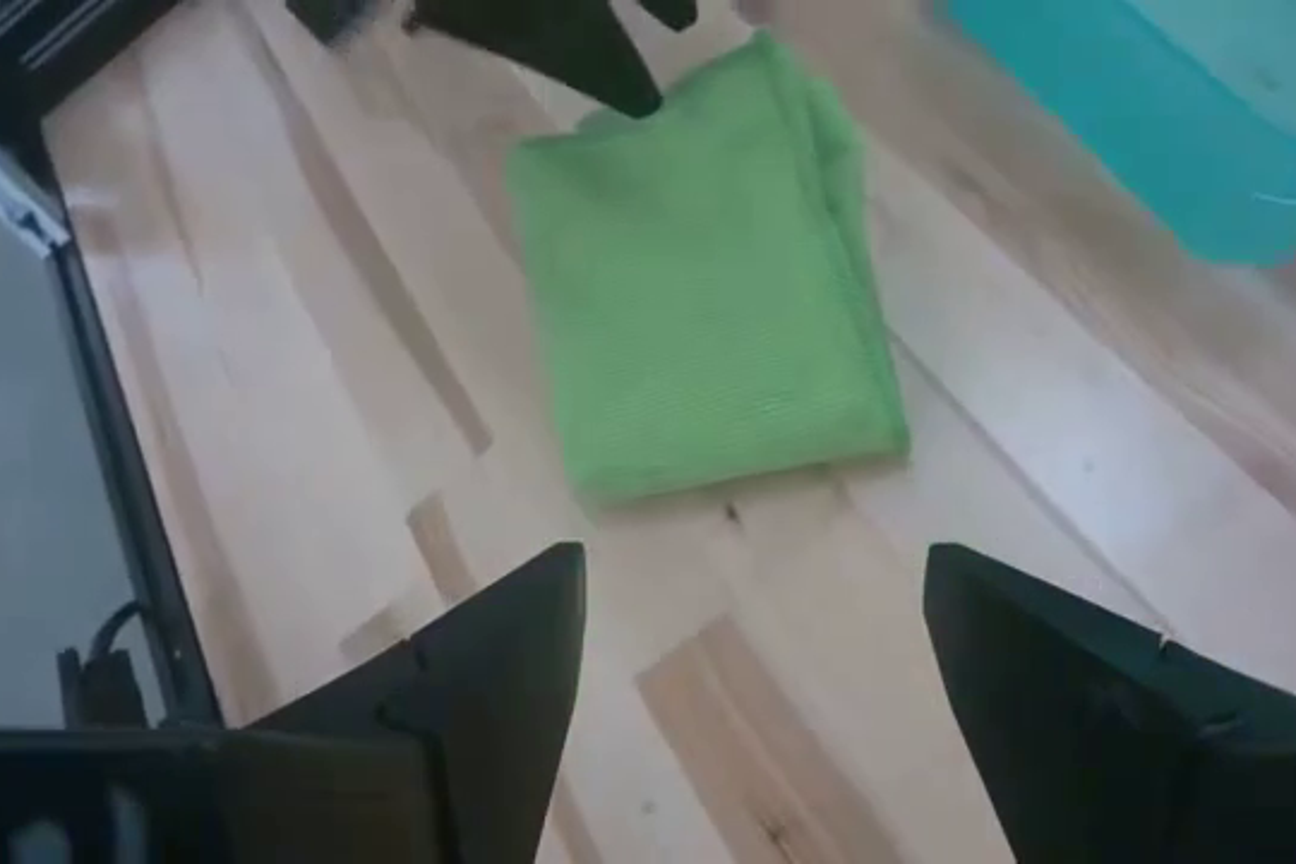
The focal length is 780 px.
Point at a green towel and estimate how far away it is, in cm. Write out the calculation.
Location: (687, 207)
Edges: (533, 295), (862, 236)
Apparent span = sqrt((862 - 533)**2 + (295 - 236)**2) = 334 px
Real span ~ 11.7 cm
Depth = focal length * real span / apparent span = 780 * 11.7 / 334 = 27.3 cm
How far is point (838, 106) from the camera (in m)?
0.284
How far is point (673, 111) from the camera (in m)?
0.283
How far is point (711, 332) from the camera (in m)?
0.254
